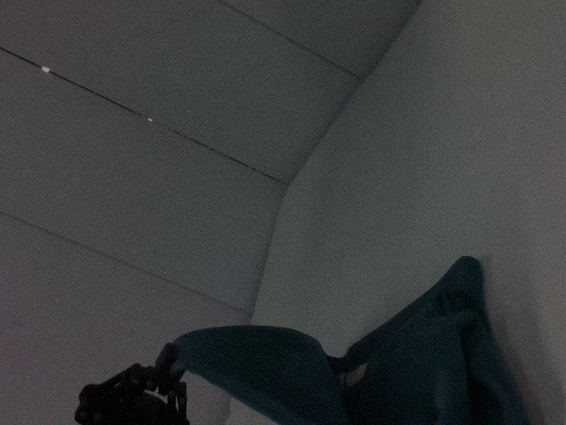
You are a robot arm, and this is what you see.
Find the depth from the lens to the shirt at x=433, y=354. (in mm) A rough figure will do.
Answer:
about 365 millimetres
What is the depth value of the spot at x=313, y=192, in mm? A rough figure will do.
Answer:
about 1110 millimetres
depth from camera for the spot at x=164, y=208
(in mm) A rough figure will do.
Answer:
about 1219 millimetres
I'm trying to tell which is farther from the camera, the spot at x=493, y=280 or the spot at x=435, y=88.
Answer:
the spot at x=435, y=88
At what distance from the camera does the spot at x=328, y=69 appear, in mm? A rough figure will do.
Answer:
about 1107 millimetres
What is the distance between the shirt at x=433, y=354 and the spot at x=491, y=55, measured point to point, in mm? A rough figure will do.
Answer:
about 383 millimetres
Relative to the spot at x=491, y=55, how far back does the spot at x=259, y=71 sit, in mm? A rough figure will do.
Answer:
about 541 millimetres
